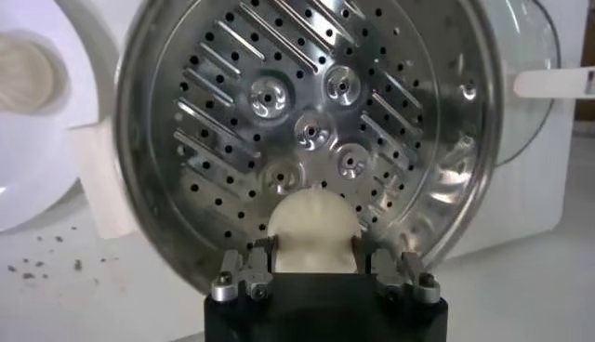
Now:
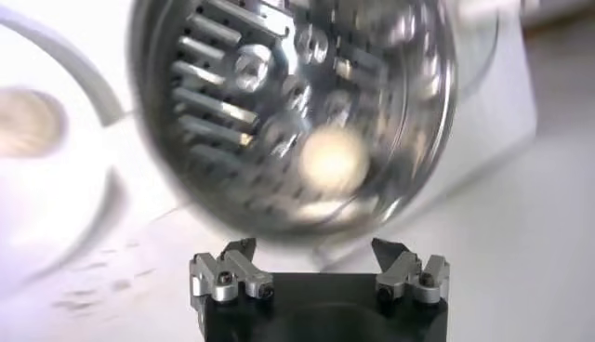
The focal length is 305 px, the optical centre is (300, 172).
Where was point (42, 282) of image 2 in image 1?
out of view
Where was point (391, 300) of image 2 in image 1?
on the gripper
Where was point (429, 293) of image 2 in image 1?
on the gripper
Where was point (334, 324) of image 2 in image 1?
on the gripper
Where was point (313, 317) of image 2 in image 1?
on the gripper
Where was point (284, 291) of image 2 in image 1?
on the gripper
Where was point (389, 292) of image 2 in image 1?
on the gripper
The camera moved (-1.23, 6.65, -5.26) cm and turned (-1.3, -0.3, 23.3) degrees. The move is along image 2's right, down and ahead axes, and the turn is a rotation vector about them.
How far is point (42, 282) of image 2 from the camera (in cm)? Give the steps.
Same point in image 1: out of view, so can't triangulate
Estimated depth ≈ 39.7 cm
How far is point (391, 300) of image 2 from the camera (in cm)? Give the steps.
Same point in image 1: it moves with the camera, so can't triangulate
Estimated depth ≈ 14.6 cm
